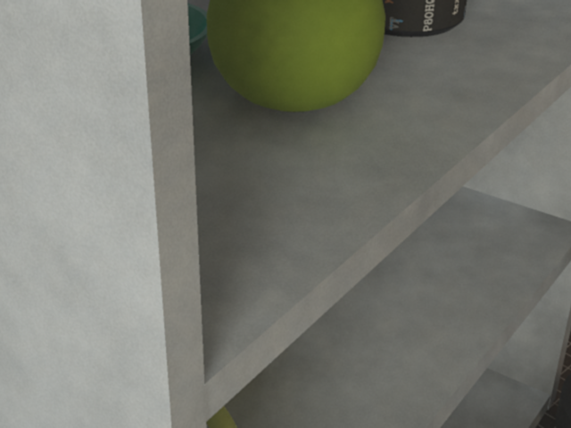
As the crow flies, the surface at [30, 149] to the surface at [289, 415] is 27.2 centimetres.
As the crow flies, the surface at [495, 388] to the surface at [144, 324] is 52.5 centimetres.
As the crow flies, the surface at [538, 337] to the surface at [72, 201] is 52.7 centimetres.
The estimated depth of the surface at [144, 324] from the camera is 24.8 centimetres.
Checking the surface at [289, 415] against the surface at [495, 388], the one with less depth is the surface at [289, 415].
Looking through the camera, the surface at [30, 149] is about 24.4 centimetres away.
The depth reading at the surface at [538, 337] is 69.9 centimetres.
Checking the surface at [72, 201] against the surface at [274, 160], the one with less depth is the surface at [72, 201].
